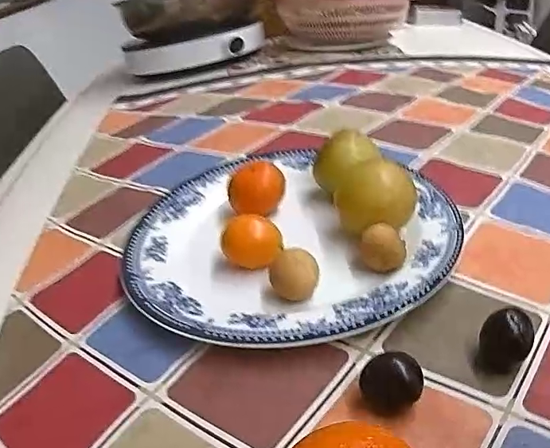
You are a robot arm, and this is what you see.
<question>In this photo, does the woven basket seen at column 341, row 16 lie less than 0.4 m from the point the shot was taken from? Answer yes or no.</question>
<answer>No.</answer>
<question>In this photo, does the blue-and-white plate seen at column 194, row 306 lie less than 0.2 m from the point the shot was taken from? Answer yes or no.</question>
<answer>No.</answer>
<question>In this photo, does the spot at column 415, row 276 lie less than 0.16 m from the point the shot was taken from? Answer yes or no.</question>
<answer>No.</answer>
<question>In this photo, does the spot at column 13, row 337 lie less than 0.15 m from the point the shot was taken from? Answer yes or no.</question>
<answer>No.</answer>
